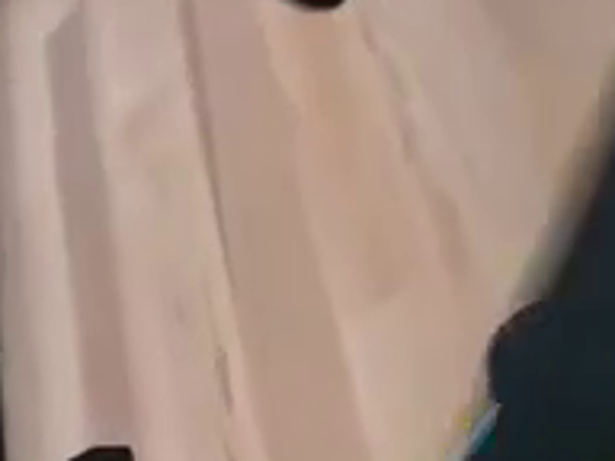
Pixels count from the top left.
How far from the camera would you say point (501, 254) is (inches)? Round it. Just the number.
13
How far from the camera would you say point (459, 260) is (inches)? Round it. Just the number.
13
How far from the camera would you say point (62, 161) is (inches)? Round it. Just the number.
20
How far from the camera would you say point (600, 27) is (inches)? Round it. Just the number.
13
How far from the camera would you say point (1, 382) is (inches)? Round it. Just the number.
19
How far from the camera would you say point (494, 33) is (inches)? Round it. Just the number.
14
